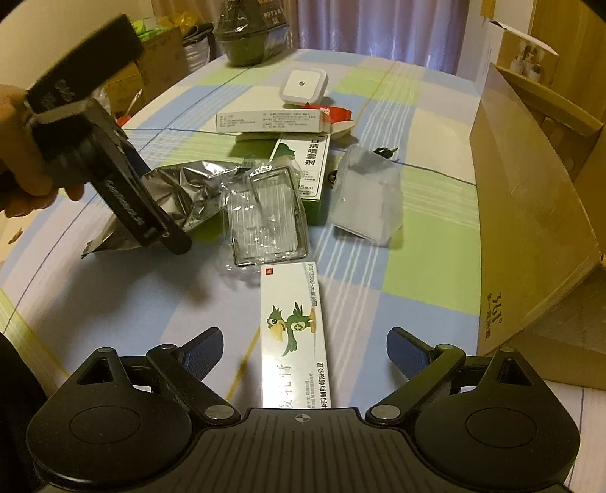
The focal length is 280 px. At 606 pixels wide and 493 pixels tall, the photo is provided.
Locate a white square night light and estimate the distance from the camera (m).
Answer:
[304,86], 0.356 m

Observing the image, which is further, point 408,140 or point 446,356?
point 408,140

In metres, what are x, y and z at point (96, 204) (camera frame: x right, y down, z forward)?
(-0.262, -0.074, 0.288)

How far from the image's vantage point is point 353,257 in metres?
0.230

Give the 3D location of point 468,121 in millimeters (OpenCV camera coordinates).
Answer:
(277, -235, 370)

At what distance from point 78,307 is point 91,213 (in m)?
0.136

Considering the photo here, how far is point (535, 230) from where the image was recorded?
0.417ft

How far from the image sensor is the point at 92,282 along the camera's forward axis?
0.224 meters

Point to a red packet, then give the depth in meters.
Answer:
(339, 113), 0.335 meters

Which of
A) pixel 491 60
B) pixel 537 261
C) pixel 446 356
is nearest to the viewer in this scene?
pixel 446 356

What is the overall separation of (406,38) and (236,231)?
1.485 metres

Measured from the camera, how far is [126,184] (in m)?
0.153

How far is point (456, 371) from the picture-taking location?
3.00 inches

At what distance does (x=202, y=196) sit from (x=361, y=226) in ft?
0.455

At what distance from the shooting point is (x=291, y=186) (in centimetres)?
22.3

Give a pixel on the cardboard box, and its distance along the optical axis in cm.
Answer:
(530, 212), 13.6 cm

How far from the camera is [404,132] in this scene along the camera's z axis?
13.43 inches

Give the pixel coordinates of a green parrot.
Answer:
(294, 334)

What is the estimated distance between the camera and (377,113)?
14.60 inches

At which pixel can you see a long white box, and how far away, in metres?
[273, 122], 0.274 metres

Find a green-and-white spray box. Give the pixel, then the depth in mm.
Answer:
[307,171], 248 mm

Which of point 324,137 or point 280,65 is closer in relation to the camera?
point 324,137

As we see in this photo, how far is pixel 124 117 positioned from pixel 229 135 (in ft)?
3.040
